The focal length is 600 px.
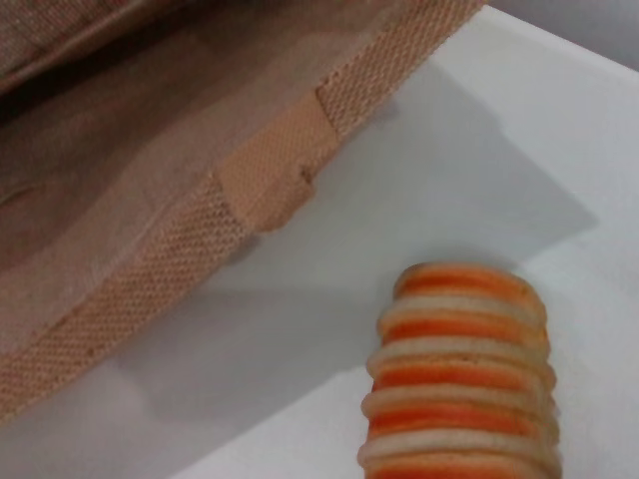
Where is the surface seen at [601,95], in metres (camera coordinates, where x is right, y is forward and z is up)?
(0.123, 0.273, 0.065)

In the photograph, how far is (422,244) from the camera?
242 millimetres

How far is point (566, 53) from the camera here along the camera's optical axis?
11.40 inches

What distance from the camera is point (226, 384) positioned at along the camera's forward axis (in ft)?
0.722

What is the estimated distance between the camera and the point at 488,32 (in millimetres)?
303

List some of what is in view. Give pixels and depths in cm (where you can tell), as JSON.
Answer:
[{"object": "brown handbag", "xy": [150, 288]}, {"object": "striped loaf", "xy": [461, 380]}, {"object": "white table", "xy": [500, 130], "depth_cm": 26.9}]

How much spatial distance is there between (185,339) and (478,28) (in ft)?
0.682

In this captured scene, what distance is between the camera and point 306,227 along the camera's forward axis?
25.3 cm

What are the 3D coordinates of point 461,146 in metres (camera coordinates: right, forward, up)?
(0.060, 0.267, 0.042)

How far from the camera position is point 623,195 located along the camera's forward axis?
244mm

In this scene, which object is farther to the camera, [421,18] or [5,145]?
[5,145]

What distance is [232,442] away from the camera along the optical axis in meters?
0.209

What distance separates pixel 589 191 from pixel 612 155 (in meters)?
0.022

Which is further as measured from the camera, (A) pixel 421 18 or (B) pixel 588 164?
(B) pixel 588 164

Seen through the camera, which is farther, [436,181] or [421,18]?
[436,181]

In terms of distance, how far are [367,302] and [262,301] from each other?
0.136ft

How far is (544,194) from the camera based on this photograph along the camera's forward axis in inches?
9.78
